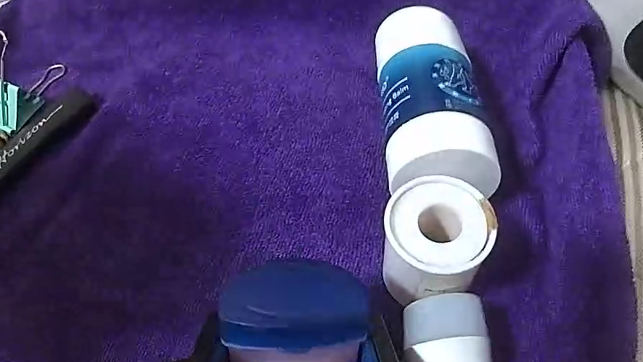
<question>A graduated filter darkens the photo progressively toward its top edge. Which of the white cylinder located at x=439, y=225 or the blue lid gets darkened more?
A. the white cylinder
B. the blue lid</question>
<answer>A</answer>
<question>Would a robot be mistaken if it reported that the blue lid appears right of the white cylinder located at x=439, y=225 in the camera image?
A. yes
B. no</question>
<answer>A</answer>
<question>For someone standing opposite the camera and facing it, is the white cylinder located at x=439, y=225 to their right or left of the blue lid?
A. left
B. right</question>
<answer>A</answer>
